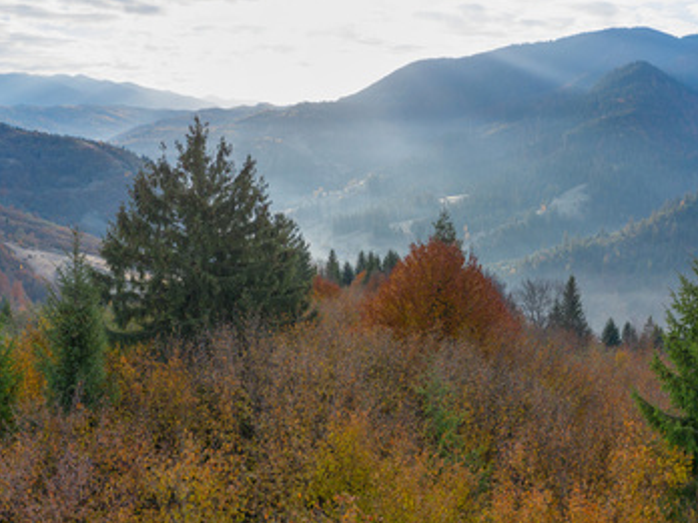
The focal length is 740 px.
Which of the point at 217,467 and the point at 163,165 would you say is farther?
the point at 163,165

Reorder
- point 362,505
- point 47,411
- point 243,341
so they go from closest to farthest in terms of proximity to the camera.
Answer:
point 362,505 < point 47,411 < point 243,341

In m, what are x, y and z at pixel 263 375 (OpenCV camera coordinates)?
(-3.27, 4.50, 29.59)

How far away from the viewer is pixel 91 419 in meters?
29.8

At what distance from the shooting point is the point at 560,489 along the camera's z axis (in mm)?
24247

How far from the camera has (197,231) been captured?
37.8 m

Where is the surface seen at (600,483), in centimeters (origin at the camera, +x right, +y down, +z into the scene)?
(812, 720, 2298)

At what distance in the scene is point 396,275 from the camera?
45.5 meters

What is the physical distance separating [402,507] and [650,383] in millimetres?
31973

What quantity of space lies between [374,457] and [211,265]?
18073 mm

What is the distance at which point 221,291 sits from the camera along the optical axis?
38.0m

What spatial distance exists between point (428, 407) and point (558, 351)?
29.2m

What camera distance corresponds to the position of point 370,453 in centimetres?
2313

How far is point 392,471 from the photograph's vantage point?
21.7m

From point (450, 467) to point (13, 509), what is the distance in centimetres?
1245

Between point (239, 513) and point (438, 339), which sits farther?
point (438, 339)

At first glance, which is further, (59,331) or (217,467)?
(59,331)

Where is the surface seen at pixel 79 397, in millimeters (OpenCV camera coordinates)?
(-10262, 5259, 29880)

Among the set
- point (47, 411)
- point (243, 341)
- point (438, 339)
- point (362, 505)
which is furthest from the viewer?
point (438, 339)

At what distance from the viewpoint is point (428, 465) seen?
2308 cm

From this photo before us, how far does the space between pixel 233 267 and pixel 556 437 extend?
64.0ft

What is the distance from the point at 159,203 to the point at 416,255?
16.0 m

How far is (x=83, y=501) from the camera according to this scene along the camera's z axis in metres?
23.4
